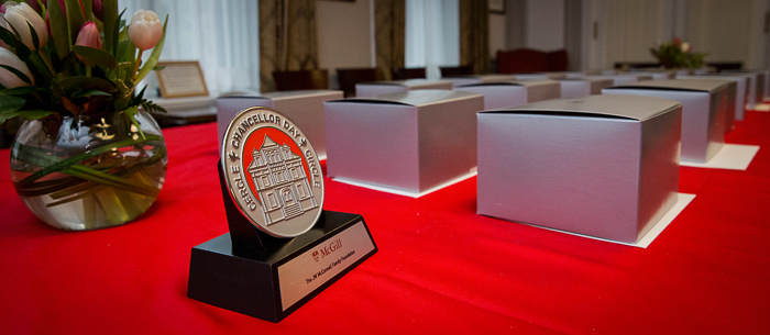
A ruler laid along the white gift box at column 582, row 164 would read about 6.3 inches.
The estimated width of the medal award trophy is 4.4 inches.
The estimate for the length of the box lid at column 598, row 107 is 6.4 inches.
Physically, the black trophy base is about 4.7 inches in length.
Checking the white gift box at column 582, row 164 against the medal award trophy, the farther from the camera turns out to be the white gift box.
